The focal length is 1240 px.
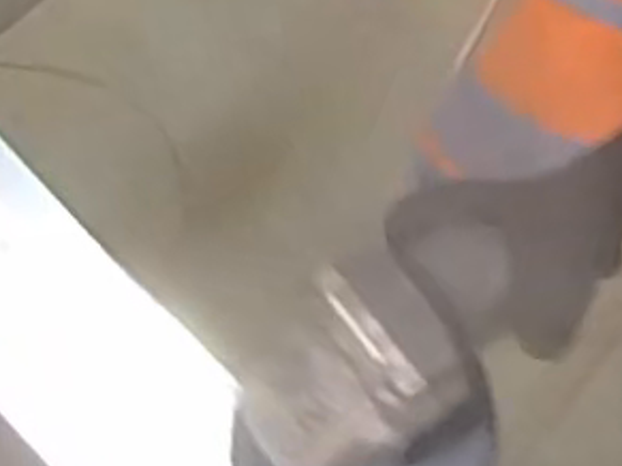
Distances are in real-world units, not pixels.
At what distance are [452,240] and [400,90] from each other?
1.055 meters

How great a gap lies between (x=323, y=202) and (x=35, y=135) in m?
0.354

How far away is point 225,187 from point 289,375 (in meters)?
1.009

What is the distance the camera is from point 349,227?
145.2 cm

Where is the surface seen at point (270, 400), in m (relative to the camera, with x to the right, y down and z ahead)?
(-0.015, 0.065, 0.490)

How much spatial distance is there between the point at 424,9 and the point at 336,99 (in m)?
0.162

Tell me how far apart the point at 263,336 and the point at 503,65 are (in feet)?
2.929

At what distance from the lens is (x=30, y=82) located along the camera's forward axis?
154.3cm

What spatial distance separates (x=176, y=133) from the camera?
152.9 cm

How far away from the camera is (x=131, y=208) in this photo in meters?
1.473

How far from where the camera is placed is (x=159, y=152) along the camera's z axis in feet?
4.971

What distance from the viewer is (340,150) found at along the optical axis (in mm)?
1503

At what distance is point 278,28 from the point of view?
5.185 feet

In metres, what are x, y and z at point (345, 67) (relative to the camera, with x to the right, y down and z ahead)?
(0.043, -0.207, 1.552)

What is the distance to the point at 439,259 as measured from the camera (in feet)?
1.599

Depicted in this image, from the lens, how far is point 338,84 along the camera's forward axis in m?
1.545

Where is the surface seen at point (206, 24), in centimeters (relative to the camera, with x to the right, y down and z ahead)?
(-13.2, -26.4, 158.7)
